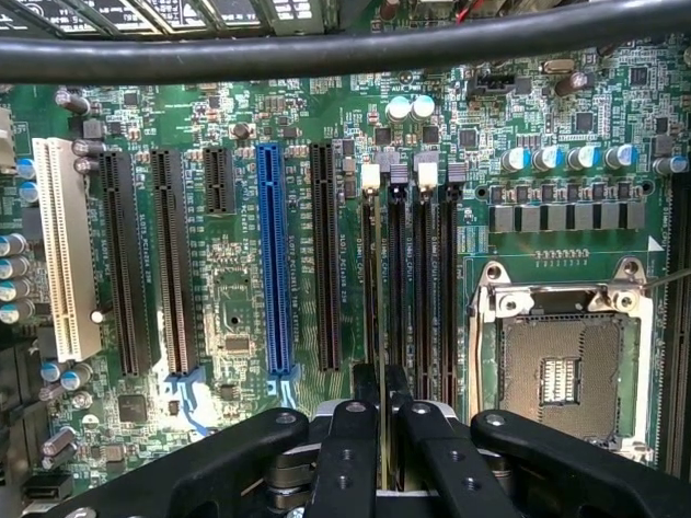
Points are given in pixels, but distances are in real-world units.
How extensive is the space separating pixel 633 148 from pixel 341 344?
137 mm

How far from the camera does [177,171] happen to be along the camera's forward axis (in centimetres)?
16.9

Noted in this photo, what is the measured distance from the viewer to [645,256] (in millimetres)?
175

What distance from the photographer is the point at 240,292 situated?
17.9 centimetres

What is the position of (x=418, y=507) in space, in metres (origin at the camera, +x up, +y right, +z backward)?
(-0.047, 0.014, -0.080)

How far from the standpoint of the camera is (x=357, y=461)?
3.35 inches

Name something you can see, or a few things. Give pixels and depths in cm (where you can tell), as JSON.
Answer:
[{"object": "ram", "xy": [382, 327]}, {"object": "bare CPU socket", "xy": [560, 353], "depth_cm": 17.8}]

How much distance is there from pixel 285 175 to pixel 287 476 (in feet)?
0.37

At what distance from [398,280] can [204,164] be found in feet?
0.29

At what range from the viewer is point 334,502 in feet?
0.24

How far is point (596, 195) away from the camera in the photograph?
17.2 centimetres

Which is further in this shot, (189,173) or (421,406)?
(189,173)

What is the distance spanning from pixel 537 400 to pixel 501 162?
0.10 metres

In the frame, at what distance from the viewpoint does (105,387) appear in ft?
0.60

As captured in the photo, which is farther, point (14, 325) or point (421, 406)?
point (14, 325)

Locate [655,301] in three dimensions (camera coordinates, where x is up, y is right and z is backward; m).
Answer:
(-0.018, 0.129, -0.177)

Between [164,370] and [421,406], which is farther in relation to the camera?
[164,370]

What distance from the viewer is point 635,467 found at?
83mm
